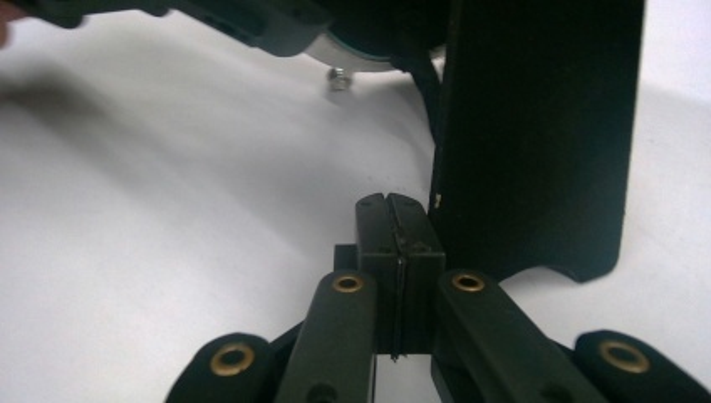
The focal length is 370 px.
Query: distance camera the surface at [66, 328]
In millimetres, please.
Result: About 109 millimetres.
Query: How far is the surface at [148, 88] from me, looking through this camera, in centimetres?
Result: I'd estimate 17.6 centimetres.
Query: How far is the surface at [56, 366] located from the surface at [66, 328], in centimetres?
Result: 1.1 centimetres or so.
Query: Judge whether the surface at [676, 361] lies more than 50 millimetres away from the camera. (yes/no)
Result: yes
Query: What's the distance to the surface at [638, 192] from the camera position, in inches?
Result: It's roughly 5.4 inches from the lens.
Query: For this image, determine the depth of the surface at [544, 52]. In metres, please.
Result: It's roughly 0.104 metres from the lens.
